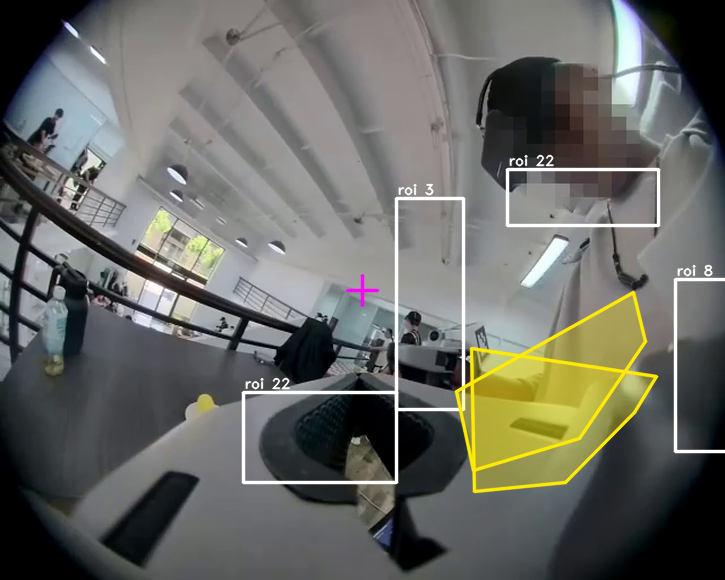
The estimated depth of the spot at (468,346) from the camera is 25 cm.
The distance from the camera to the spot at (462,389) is 23 cm.
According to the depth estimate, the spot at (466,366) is 24 cm from the camera.
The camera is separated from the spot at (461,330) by 26 cm.
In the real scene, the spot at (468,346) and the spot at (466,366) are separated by 3 cm, point to point.
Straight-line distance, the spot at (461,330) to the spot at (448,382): 9 cm.
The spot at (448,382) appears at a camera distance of 23 cm.
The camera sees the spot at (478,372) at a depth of 23 cm.
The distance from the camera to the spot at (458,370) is 23 cm.
